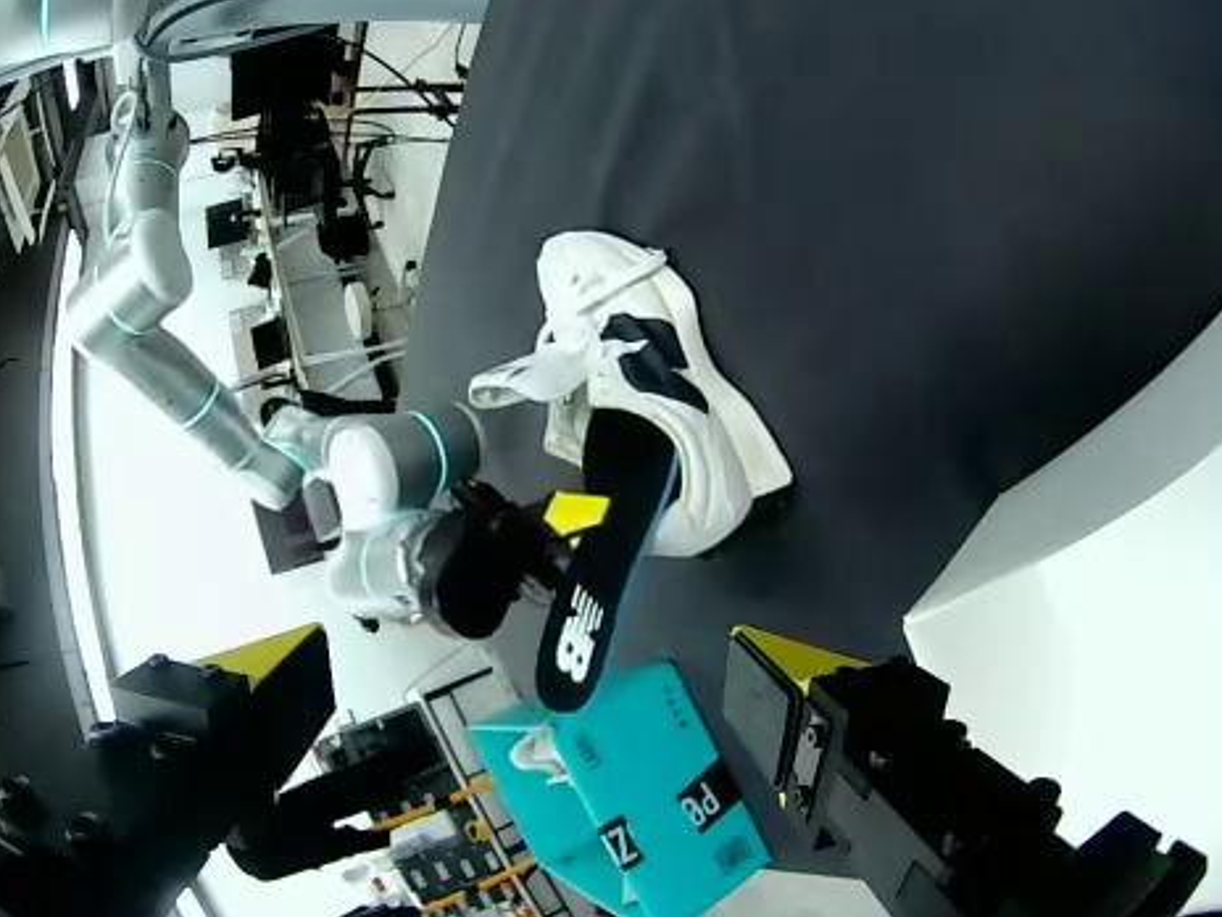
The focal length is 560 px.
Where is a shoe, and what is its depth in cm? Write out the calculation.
Position in the image: (620, 346)
Edge pixels: (549, 313), (766, 493)
Apparent size = √((766 - 549)² + (493 - 313)²) = 282 px
Physical size ≈ 20.9 cm
Distance from the camera = focal length · physical size / apparent size = 560 · 20.9 / 282 = 41.5 cm
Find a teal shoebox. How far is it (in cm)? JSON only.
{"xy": [649, 828], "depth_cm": 43.2}
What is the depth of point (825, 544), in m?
0.342
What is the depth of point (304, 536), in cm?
321.0
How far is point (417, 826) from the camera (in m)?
2.427
